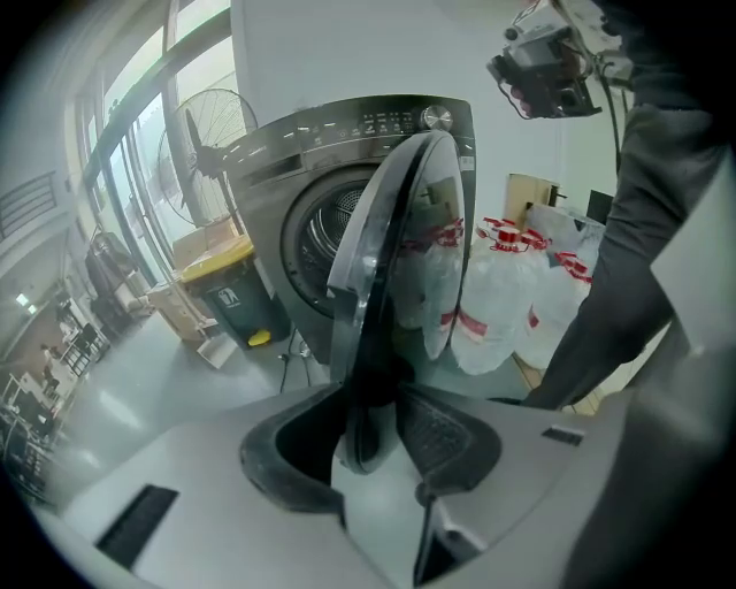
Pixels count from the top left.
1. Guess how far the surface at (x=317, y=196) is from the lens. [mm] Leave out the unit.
361
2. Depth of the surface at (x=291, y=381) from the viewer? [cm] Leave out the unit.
71.5
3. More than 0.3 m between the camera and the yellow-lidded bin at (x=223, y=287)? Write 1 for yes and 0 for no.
1
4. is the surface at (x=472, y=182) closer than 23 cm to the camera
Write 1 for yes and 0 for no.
0
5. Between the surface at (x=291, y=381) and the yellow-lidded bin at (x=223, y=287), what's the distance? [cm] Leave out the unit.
51.2
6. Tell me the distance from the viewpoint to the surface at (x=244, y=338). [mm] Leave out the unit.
846
